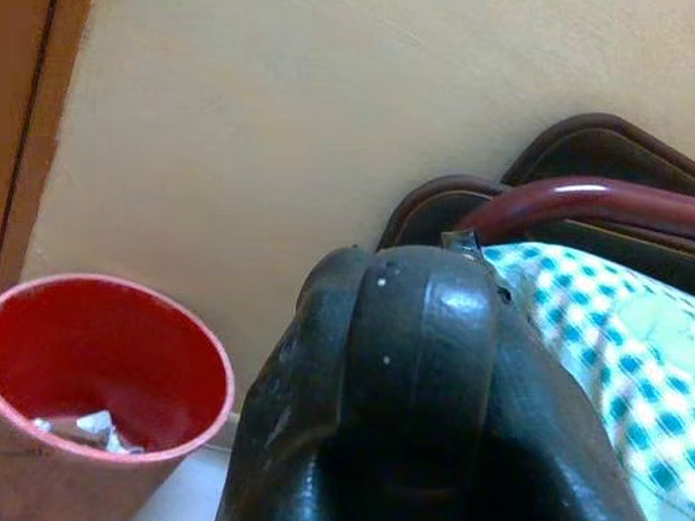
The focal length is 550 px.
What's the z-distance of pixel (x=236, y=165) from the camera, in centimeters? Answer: Approx. 69.2 cm
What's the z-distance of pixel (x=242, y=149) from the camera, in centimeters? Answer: Approx. 68.1 cm
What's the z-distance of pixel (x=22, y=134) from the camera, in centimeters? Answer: Approx. 67.0 cm
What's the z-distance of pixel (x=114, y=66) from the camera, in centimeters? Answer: Approx. 63.2 cm
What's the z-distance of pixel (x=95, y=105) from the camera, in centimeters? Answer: Approx. 65.6 cm
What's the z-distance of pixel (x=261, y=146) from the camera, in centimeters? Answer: Approx. 67.9 cm
